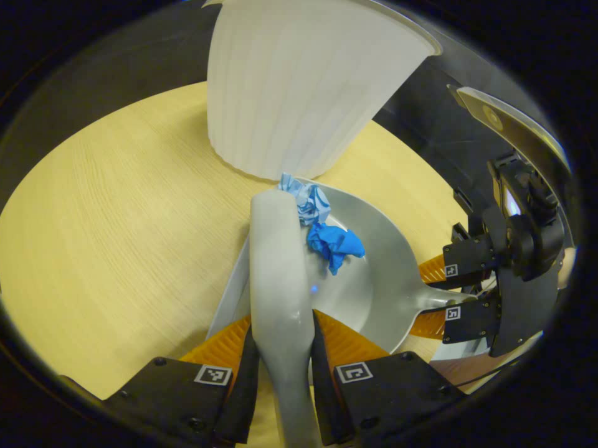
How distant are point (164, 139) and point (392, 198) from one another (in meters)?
0.43

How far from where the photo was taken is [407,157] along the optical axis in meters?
0.46

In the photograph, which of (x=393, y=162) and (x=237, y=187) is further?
(x=393, y=162)

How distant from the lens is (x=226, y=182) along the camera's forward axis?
0.25 m

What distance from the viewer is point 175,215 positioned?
209mm

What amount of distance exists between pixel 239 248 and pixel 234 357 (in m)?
0.15

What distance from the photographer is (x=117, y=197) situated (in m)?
0.19

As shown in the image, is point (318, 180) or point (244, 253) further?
point (318, 180)

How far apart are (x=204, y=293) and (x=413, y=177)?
0.50 m

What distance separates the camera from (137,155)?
0.22 m

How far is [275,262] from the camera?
0.12 metres

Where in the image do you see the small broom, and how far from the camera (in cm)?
[276,274], 11.4 cm

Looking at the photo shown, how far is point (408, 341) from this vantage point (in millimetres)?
226

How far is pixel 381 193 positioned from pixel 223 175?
0.27 metres

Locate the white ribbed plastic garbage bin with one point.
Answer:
(306, 81)

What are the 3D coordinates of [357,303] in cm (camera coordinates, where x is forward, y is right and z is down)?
(22.4, 7.5, 11.2)

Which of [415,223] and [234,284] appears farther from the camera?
[415,223]

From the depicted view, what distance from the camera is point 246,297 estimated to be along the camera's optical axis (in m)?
0.18

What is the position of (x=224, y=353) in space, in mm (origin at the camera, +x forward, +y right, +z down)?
(79, -37, 78)
